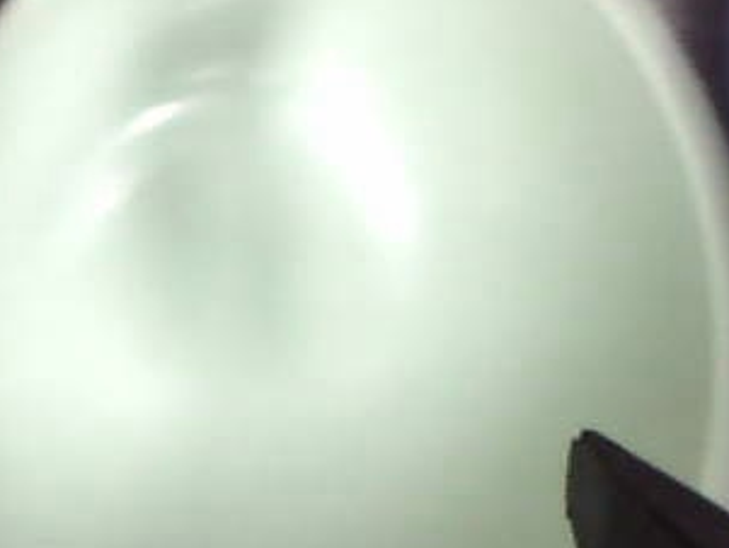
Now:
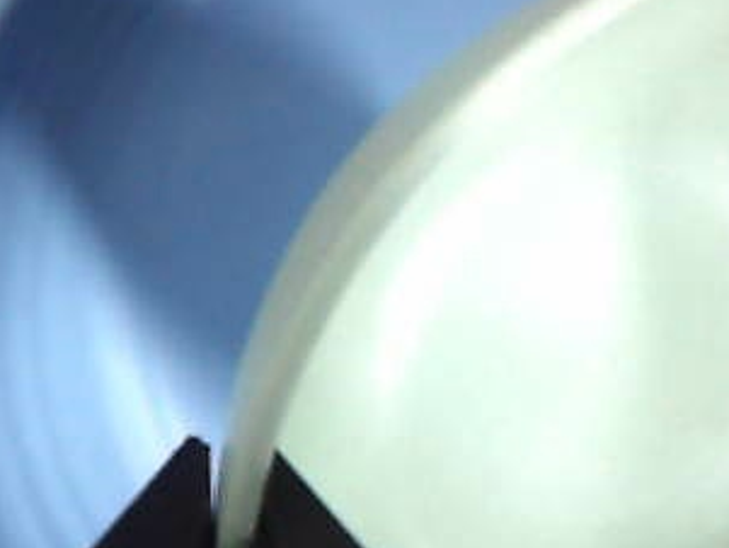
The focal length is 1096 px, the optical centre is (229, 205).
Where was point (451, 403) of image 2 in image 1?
out of view
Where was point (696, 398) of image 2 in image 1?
out of view
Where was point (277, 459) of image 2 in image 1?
on the gripper
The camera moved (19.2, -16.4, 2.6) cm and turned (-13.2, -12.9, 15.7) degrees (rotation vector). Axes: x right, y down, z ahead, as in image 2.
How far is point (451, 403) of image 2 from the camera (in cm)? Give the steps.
In image 1: out of view, so can't triangulate
Depth ≈ 14.1 cm
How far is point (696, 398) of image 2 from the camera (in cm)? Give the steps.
In image 1: out of view, so can't triangulate
Depth ≈ 15.0 cm
